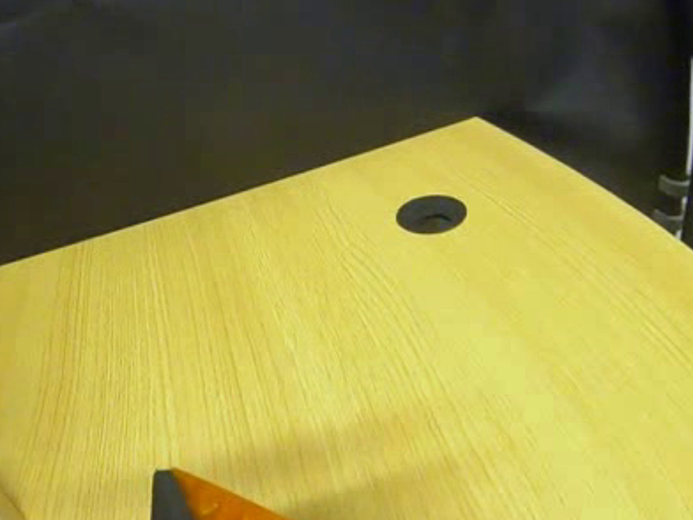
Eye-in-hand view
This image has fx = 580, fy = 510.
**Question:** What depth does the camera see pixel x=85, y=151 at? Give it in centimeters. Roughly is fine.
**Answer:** 44 centimeters

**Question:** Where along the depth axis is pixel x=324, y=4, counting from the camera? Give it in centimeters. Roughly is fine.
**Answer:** 45 centimeters

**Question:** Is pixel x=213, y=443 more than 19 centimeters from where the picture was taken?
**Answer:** Yes

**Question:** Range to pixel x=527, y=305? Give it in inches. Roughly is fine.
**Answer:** 14 inches

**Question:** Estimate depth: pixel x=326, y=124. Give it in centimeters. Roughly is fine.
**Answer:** 53 centimeters

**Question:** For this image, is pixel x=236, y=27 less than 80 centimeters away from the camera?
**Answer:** Yes

